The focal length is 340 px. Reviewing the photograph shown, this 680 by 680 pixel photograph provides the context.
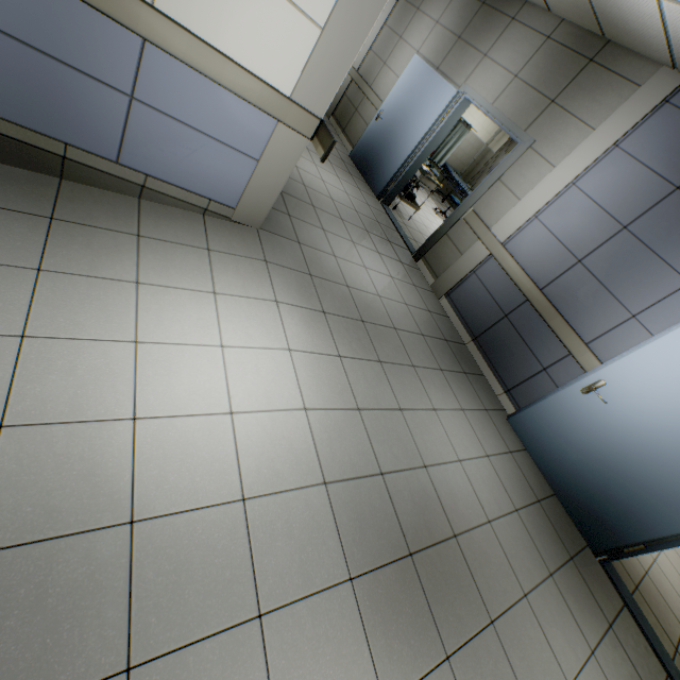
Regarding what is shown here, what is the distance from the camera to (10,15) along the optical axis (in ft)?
6.10

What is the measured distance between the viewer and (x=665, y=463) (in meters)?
2.99

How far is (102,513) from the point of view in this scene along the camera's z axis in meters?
1.48

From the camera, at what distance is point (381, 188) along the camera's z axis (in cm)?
639

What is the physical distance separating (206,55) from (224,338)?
1830 millimetres

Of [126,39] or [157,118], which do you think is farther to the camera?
[157,118]

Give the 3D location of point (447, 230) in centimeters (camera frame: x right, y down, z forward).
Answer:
(166, -169, 522)

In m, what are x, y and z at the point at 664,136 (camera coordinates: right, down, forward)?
(3.25, -2.03, 3.40)

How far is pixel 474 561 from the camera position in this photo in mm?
2398

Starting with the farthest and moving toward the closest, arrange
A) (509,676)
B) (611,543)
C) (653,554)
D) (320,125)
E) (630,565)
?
(653,554) → (630,565) → (611,543) → (320,125) → (509,676)

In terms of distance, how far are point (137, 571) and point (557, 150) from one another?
18.2ft

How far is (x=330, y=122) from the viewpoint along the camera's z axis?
8250mm

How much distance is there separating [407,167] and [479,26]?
2189 mm

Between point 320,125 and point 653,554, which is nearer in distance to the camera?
point 320,125

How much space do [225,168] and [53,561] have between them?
109 inches

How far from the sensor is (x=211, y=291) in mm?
2578

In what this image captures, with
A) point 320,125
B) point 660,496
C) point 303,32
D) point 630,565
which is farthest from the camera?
point 630,565

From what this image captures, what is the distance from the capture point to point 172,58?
2.20m

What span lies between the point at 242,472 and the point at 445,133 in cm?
617

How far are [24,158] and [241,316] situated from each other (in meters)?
1.82

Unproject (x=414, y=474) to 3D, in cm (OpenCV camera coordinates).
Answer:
(57, 102, 258)

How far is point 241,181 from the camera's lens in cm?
297
